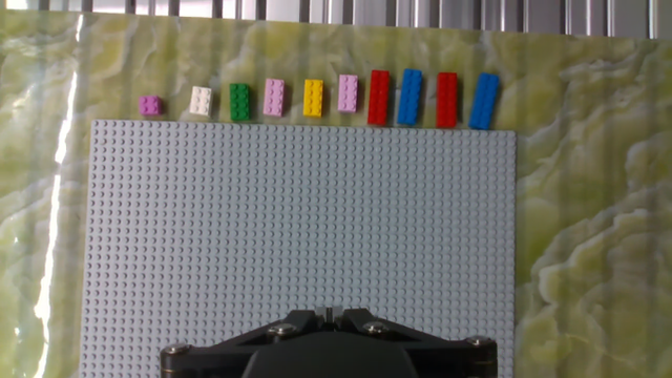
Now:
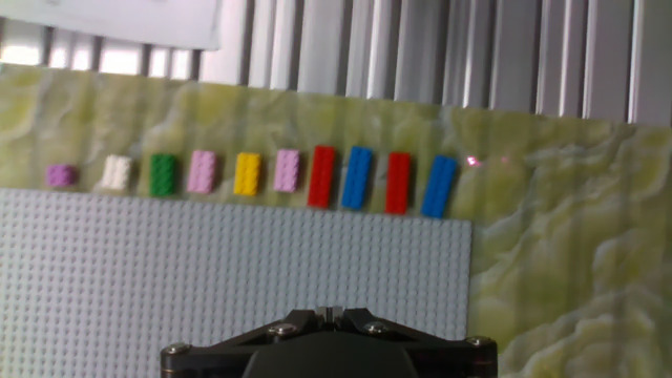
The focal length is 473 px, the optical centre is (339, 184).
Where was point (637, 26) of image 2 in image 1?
out of view
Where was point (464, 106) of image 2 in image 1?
[502, 30]
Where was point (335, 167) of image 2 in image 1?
[390, 89]
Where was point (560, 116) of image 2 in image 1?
[588, 35]
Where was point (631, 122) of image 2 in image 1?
[653, 38]
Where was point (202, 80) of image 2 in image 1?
[268, 19]
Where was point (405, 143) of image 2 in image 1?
[451, 66]
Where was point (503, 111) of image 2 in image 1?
[537, 34]
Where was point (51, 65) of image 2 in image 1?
[137, 12]
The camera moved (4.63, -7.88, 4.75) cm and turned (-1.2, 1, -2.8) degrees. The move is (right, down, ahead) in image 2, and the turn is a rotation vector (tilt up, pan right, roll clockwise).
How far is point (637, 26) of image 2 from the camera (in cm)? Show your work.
Match in image 1: out of view, so can't triangulate
Depth ≈ 39.6 cm
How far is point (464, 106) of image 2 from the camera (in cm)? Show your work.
Match in image 1: (502, 30)
Lens distortion: small
Corrected for the turn = (502, 30) rotated by (1.2, -1, 2.8) degrees = (501, 28)
Parallax in y = 28 − 106 = -78 px
Pixels from centre = 28 − 184 = -156 px
Depth = (focal length × move down − pixels from centre × move ahead) / parallax = (473 × (-7.88) − (-156) × 4.75) / (-78) = (-3727.24 − (-741)) / (-78) = -2986.24 / (-78) = 38.3 cm
